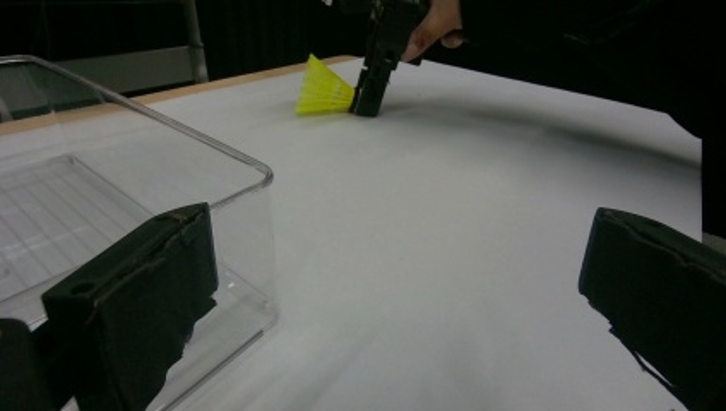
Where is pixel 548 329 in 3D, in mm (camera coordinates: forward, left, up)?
(188, -94, -63)

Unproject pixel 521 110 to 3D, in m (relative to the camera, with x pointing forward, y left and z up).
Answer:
(0.469, -0.200, 0.121)

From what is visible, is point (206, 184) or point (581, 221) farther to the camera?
point (581, 221)

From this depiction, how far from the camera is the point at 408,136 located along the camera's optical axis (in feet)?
1.235

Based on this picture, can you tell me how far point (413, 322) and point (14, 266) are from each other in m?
0.211

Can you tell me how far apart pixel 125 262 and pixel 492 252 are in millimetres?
213

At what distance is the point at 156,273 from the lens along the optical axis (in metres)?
0.065

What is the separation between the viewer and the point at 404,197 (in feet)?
0.917

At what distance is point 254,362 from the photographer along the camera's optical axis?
16.1cm

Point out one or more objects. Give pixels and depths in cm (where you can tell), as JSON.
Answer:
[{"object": "empty clear plastic tray", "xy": [214, 146]}, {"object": "shuttlecock", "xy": [324, 88], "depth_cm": 40.5}]

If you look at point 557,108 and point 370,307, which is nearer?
point 370,307

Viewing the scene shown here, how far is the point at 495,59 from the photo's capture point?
2.104 ft

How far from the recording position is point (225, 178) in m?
0.163

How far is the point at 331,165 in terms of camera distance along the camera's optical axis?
1.031ft

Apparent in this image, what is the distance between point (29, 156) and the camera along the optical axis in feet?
0.941

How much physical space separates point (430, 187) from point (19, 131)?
316 millimetres

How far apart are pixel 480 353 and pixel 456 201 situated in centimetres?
13.0
